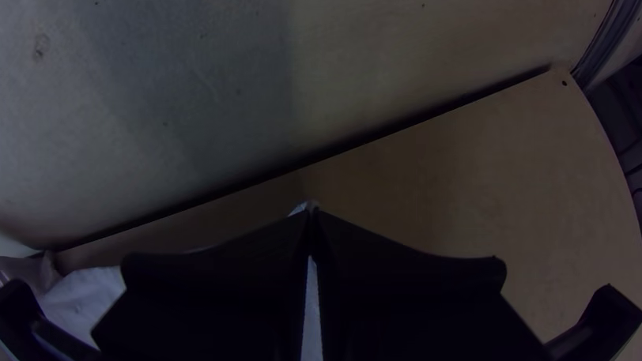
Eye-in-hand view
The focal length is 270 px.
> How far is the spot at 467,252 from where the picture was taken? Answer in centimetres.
17.1 centimetres
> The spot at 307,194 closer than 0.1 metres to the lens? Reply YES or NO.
NO
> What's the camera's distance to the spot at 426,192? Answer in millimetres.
189 millimetres
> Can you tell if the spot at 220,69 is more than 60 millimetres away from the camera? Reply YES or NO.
YES
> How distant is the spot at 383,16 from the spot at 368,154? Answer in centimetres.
11.0 centimetres
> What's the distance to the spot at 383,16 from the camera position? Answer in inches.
4.6 inches
